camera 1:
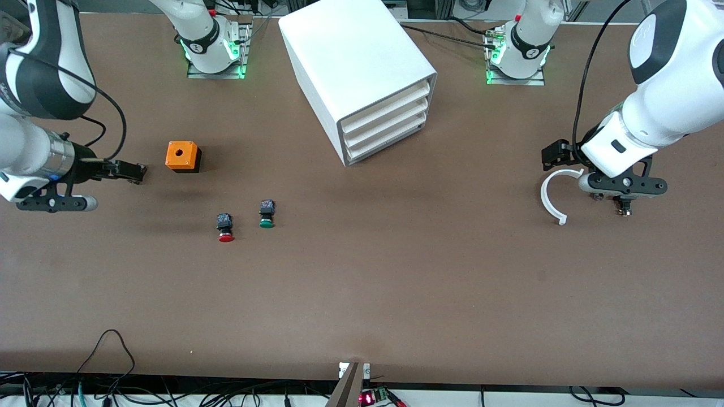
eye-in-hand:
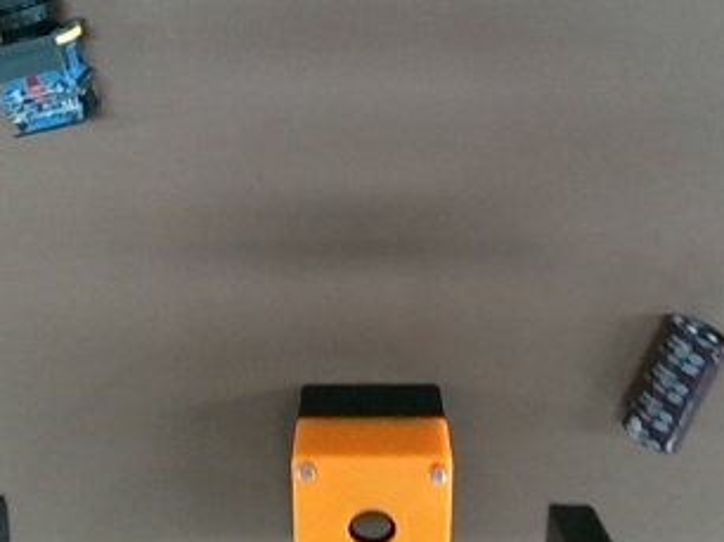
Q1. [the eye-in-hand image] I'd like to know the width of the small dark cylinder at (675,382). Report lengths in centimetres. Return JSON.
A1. {"answer_cm": 3.3}

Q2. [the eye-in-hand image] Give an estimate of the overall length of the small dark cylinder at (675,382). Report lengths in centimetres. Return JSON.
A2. {"answer_cm": 6.7}

